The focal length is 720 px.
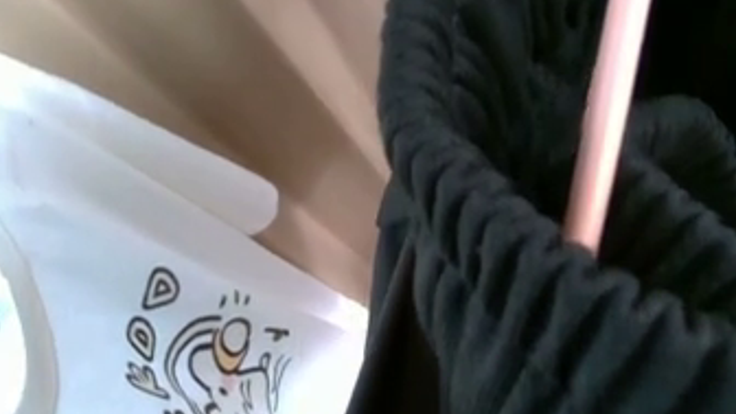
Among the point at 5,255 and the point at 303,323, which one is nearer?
the point at 5,255

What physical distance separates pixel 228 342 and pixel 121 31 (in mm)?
301

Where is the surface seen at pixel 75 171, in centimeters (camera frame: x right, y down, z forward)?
(-19.6, -2.3, 50.8)

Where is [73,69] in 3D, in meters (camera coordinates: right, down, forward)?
(-0.246, -0.115, 0.637)

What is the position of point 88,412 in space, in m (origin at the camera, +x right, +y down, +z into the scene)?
(-0.162, 0.121, 0.425)

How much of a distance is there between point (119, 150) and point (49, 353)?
0.19 meters

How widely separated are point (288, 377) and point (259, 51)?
0.34 m

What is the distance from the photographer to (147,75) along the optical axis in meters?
0.74

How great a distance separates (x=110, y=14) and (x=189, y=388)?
34.1 centimetres

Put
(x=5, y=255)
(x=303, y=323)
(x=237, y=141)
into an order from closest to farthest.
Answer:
(x=5, y=255) → (x=303, y=323) → (x=237, y=141)

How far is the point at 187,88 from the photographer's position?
78.0cm

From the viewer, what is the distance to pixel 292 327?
70.9 cm

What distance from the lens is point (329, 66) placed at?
0.91m

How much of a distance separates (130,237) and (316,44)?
424 millimetres

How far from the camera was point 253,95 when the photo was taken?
81.3cm

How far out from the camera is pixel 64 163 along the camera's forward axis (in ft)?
1.65

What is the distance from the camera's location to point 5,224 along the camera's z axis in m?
0.44

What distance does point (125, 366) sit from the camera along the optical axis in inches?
19.31

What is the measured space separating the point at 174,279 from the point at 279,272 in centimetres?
17.8

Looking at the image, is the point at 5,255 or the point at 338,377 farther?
the point at 338,377

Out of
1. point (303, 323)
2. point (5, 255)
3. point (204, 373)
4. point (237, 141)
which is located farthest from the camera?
point (237, 141)

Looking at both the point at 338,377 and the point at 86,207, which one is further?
the point at 338,377

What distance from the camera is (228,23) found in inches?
28.08
